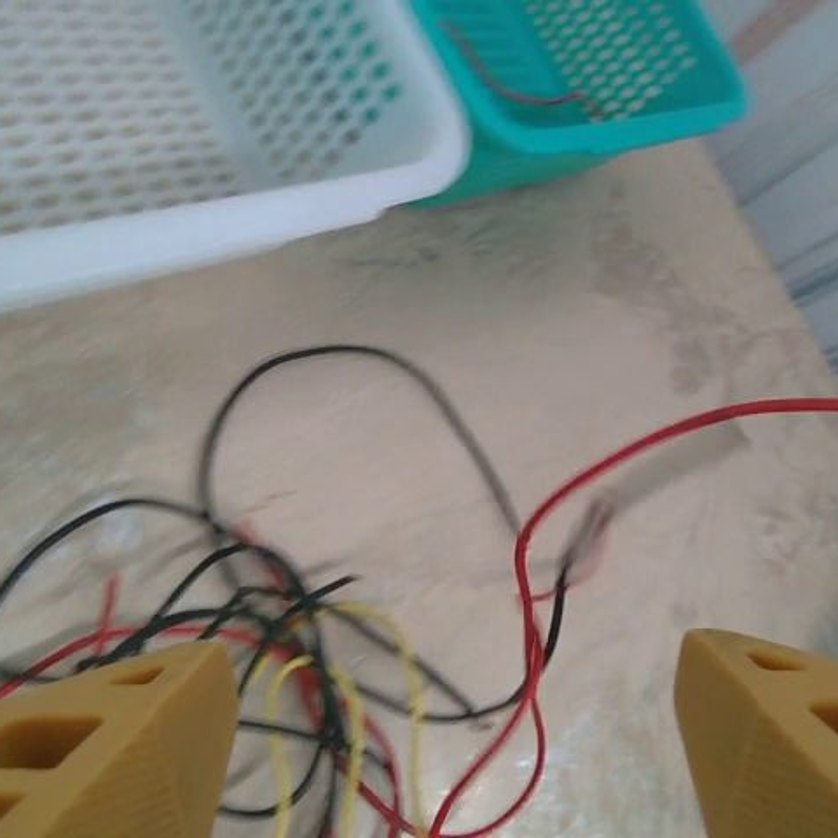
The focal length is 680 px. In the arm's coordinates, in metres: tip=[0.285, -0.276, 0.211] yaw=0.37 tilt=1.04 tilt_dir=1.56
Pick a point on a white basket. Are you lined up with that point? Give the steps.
White basket: at (88, 144)
Where the gripper would land if lowered vertically: (158, 717)
Offset right in the image ~ -0.075 m
Offset up in the image ~ 0.222 m
Image right, in the arm's axes = (cos(yaw), sin(yaw)) = (cos(0.37), sin(0.37)) = (0.932, 0.362)
Image up, in the arm's axes = (-sin(yaw), cos(yaw)) = (-0.362, 0.932)
Move = offset right * image right + offset up * image up = -0.075 * (0.932, 0.362) + 0.222 * (-0.362, 0.932) = (-0.150, 0.180) m
Goal = tip + move = (0.285, -0.276) + (-0.150, 0.180) = (0.135, -0.096) m
Distance to move = sqrt((-0.150)**2 + 0.180**2) = 0.234 m
Lined up (within 0.02 m)? 0.234 >= 0.02, so no
